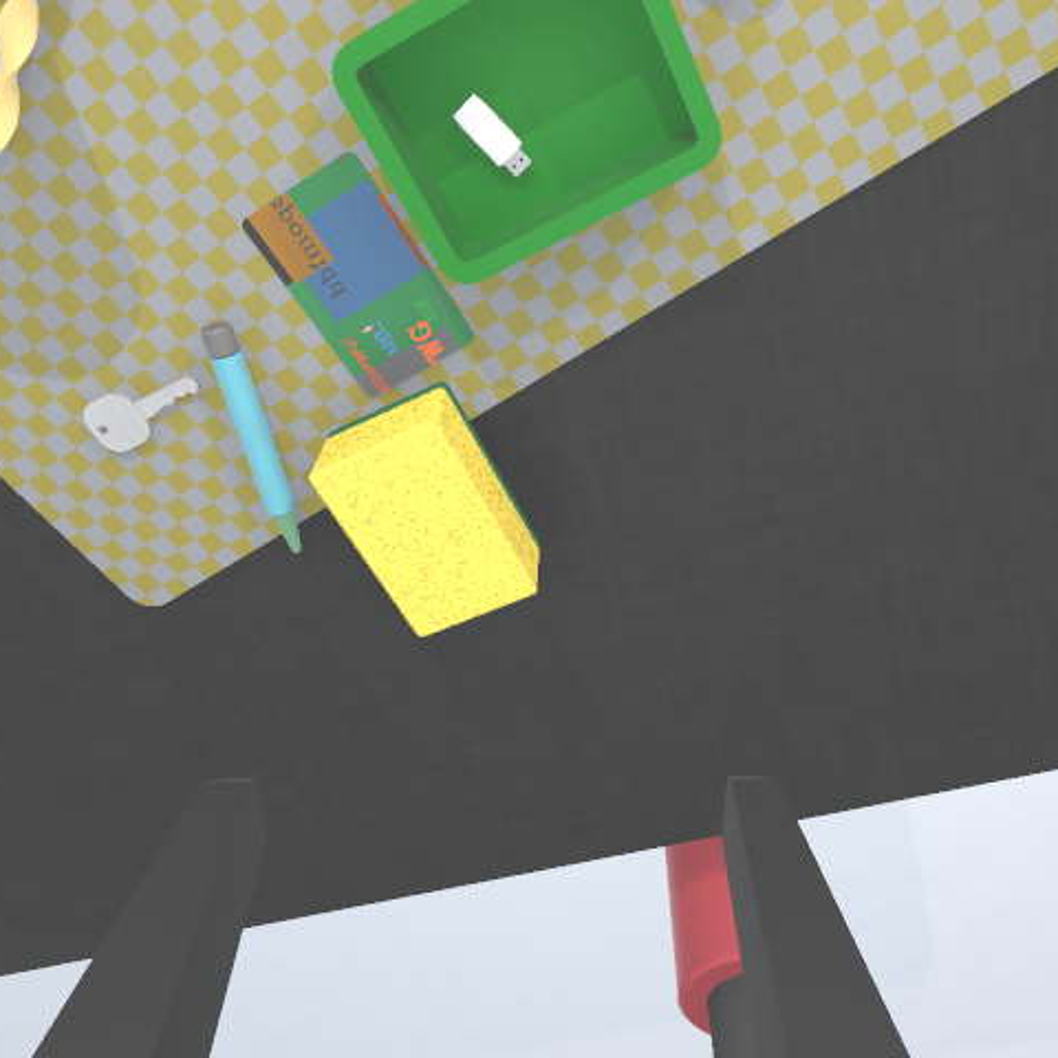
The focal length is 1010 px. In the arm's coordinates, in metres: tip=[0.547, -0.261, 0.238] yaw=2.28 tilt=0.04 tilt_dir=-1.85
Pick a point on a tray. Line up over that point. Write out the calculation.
Tray: pixel (549, 95)
Spot straight below the gripper: (545, 249)
Offset right in the image: about 0.002 m
Offset up in the image: about 0.056 m
Image right, in the arm's axes = (cos(yaw), sin(yaw)) = (cos(2.28), sin(2.28)) = (-0.651, 0.759)
Image up, in the arm's axes = (-sin(yaw), cos(yaw)) = (-0.759, -0.651)
Move = offset right * image right + offset up * image up = 0.002 * (-0.651, 0.759) + 0.056 * (-0.759, -0.651) = (-0.044, -0.035) m
Target = tip + move = (0.547, -0.261) + (-0.044, -0.035) = (0.503, -0.296) m
Distance to move = sqrt((-0.044)^2 + (-0.035)^2) = 0.056 m
Lined up before the move (within 0.02 m)? 0.056 >= 0.02, so no
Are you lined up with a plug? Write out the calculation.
Plug: pixel (492, 135)
Spot straight below the gripper: (545, 249)
Offset right in the image: about -0.018 m
Offset up in the image: about 0.044 m
Image right, in the arm's axes = (cos(yaw), sin(yaw)) = (cos(2.28), sin(2.28)) = (-0.651, 0.759)
Image up, in the arm's axes = (-sin(yaw), cos(yaw)) = (-0.759, -0.651)
Move = offset right * image right + offset up * image up = -0.018 * (-0.651, 0.759) + 0.044 * (-0.759, -0.651) = (-0.022, -0.042) m
Target = tip + move = (0.547, -0.261) + (-0.022, -0.042) = (0.525, -0.303) m
Distance to move = sqrt((-0.022)^2 + (-0.042)^2) = 0.047 m
Lined up (within 0.02 m)? 0.047 >= 0.02, so no
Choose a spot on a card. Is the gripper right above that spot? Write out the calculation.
Card: pixel (358, 276)
Spot straight below the gripper: (545, 249)
Offset right in the image: about -0.074 m
Offset up in the image: about -0.010 m
Image right, in the arm's axes = (cos(yaw), sin(yaw)) = (cos(2.28), sin(2.28)) = (-0.651, 0.759)
Image up, in the arm's axes = (-sin(yaw), cos(yaw)) = (-0.759, -0.651)
Move = offset right * image right + offset up * image up = -0.074 * (-0.651, 0.759) + (-0.010) * (-0.759, -0.651) = (0.056, -0.050) m
Target = tip + move = (0.547, -0.261) + (0.056, -0.050) = (0.603, -0.311) m
Distance to move = sqrt(0.056^2 + (-0.050)^2) = 0.075 m
Lined up (within 0.02 m)? 0.075 >= 0.02, so no
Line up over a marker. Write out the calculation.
Marker: pixel (252, 428)
Spot straight below the gripper: (545, 249)
Offset right in the image: about -0.124 m
Offset up in the image: about -0.070 m
Image right, in the arm's axes = (cos(yaw), sin(yaw)) = (cos(2.28), sin(2.28)) = (-0.651, 0.759)
Image up, in the arm's axes = (-sin(yaw), cos(yaw)) = (-0.759, -0.651)
Move = offset right * image right + offset up * image up = -0.124 * (-0.651, 0.759) + (-0.070) * (-0.759, -0.651) = (0.134, -0.049) m
Target = tip + move = (0.547, -0.261) + (0.134, -0.049) = (0.681, -0.310) m
Distance to move = sqrt(0.134^2 + (-0.049)^2) = 0.143 m
Lined up before the move (within 0.02 m)? 0.143 >= 0.02, so no
